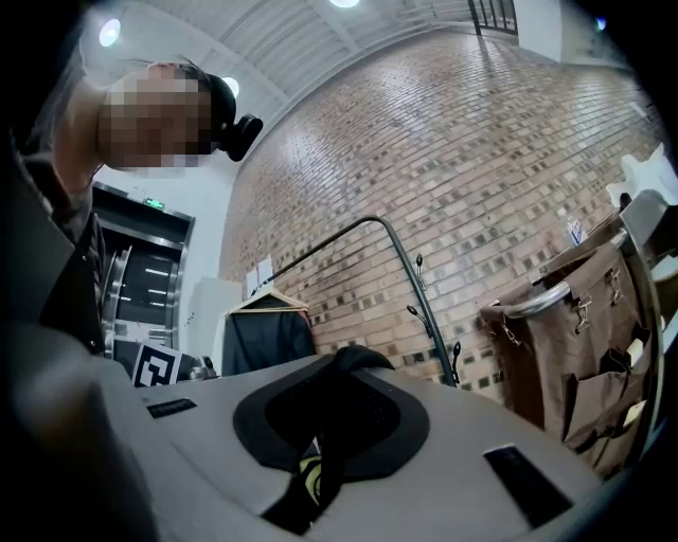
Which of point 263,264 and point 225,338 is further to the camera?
point 263,264

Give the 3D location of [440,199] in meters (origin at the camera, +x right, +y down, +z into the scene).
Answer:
(0.490, -0.352, 0.674)

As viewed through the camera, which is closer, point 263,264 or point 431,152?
point 431,152

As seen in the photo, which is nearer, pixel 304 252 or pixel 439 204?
pixel 439 204

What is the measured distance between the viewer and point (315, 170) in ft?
4.234

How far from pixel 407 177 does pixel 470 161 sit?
36.3cm

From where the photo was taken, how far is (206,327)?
1.085 metres

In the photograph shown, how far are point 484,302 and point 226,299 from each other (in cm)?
186.7

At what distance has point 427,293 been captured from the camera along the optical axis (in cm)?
63.6

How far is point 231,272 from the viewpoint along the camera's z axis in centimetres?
183.5

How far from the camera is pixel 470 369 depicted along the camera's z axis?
466 mm

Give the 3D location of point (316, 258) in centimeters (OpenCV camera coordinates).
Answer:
(-15.5, -8.1, 103.7)

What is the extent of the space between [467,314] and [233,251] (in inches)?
96.37

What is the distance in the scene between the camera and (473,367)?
0.464 meters

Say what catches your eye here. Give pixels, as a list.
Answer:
- strap [355,362]
- hanger [267,309]

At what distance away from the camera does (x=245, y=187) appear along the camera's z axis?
2395 millimetres

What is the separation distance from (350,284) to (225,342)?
0.711 meters

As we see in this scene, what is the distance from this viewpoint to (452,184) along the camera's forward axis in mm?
646
